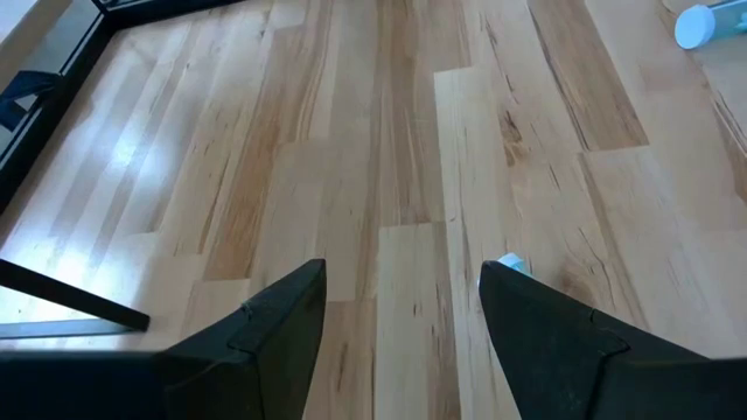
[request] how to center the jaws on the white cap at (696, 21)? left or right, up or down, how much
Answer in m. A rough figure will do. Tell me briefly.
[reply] Needs 0.21 m right and 0.09 m up to point at the white cap at (696, 21).
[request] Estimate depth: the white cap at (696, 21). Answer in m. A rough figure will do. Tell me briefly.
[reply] It's roughly 0.26 m from the lens.
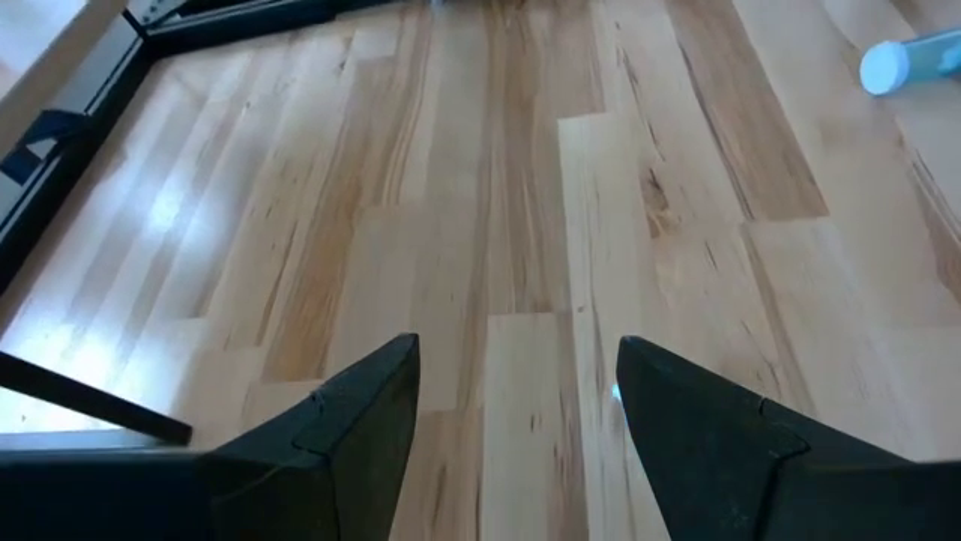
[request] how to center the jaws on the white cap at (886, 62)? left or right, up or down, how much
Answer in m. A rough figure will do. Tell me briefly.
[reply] Needs 0.21 m right and 0.07 m up to point at the white cap at (886, 62).
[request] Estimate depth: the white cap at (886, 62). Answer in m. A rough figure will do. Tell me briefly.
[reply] It's roughly 0.26 m from the lens.
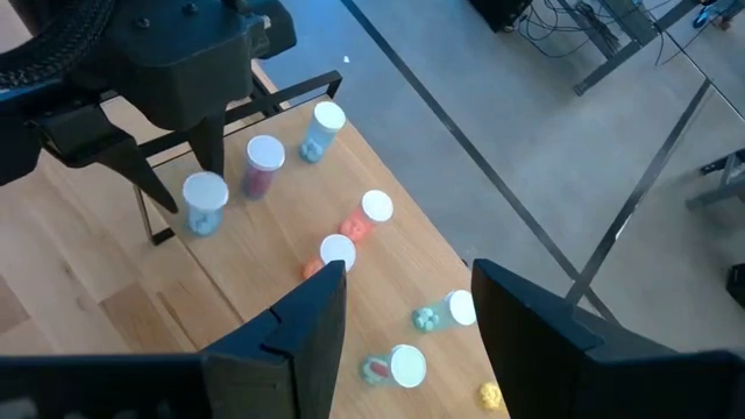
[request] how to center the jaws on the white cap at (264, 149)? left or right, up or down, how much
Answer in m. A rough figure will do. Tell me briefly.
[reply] Needs 0.09 m left and 0.00 m up to point at the white cap at (264, 149).
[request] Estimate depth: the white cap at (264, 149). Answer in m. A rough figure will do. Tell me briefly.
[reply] It's roughly 0.27 m from the lens.
